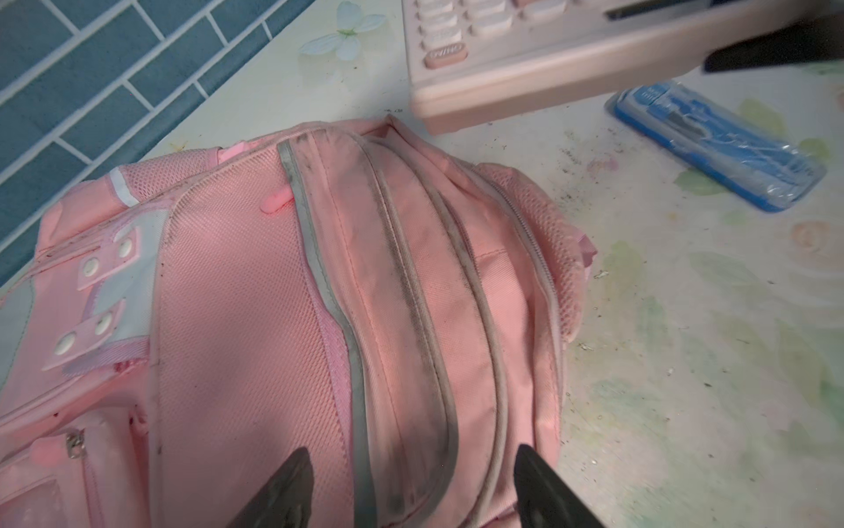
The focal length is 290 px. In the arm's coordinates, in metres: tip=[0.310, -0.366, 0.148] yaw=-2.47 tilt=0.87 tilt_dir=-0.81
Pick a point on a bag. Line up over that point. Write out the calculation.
Bag: pixel (294, 310)
Where the gripper would land: (416, 449)
Error right in the picture: about -0.064 m
Error up in the picture: about 0.061 m
Picture right, in the arm's axes = (cos(yaw), sin(yaw)) = (cos(-2.47), sin(-2.47)) = (-0.783, -0.622)
Picture up, in the arm's axes = (-sin(yaw), cos(yaw)) = (0.622, -0.783)
Move = error right * picture right + error up * picture up = -0.064 * (-0.783, -0.622) + 0.061 * (0.622, -0.783) = (0.088, -0.008) m
New position = tip + move = (0.310, -0.366) + (0.088, -0.008) = (0.398, -0.374) m
Length of the move = sqrt(0.088^2 + (-0.008)^2) = 0.088 m
Lined up before the move (within 0.02 m)? 0.088 >= 0.02, so no
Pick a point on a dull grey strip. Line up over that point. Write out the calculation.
Dull grey strip: pixel (365, 488)
Where the gripper would land: (416, 449)
Error right in the picture: about -0.021 m
Error up in the picture: about -0.013 m
Picture right, in the arm's axes = (cos(yaw), sin(yaw)) = (cos(-2.47), sin(-2.47)) = (-0.783, -0.622)
Picture up, in the arm's axes = (-sin(yaw), cos(yaw)) = (0.622, -0.783)
Move = error right * picture right + error up * picture up = -0.021 * (-0.783, -0.622) + (-0.013) * (0.622, -0.783) = (0.008, 0.023) m
New position = tip + move = (0.310, -0.366) + (0.008, 0.023) = (0.318, -0.343) m
Length of the move = sqrt(0.008^2 + 0.023^2) = 0.024 m
Lined up before the move (within 0.02 m)? 0.024 >= 0.02, so no
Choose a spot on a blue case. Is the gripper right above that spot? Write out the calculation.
Blue case: pixel (757, 166)
Where the gripper would land: (416, 449)
Error right in the picture: about 0.277 m
Error up in the picture: about 0.189 m
Picture right, in the arm's axes = (cos(yaw), sin(yaw)) = (cos(-2.47), sin(-2.47)) = (-0.783, -0.622)
Picture up, in the arm's axes = (-sin(yaw), cos(yaw)) = (0.622, -0.783)
Move = error right * picture right + error up * picture up = 0.277 * (-0.783, -0.622) + 0.189 * (0.622, -0.783) = (-0.099, -0.320) m
New position = tip + move = (0.310, -0.366) + (-0.099, -0.320) = (0.211, -0.686) m
Length of the move = sqrt((-0.099)^2 + (-0.320)^2) = 0.335 m
Lined up (within 0.02 m)? 0.335 >= 0.02, so no
